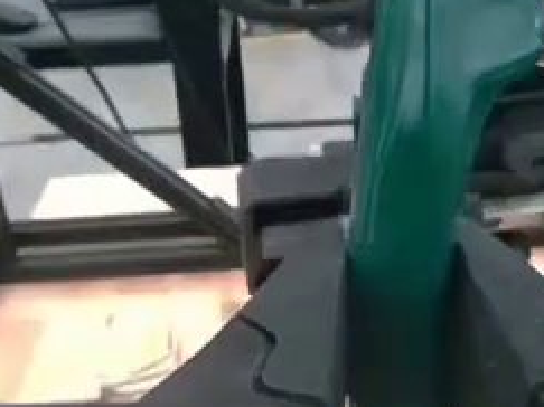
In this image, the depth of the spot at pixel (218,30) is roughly 104.4cm.
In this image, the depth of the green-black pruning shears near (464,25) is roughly 8.2cm.
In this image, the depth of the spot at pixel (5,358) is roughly 56.5cm.
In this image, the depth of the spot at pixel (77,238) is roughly 66.7cm.
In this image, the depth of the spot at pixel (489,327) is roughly 7.5cm.
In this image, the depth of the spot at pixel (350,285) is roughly 9.3cm.
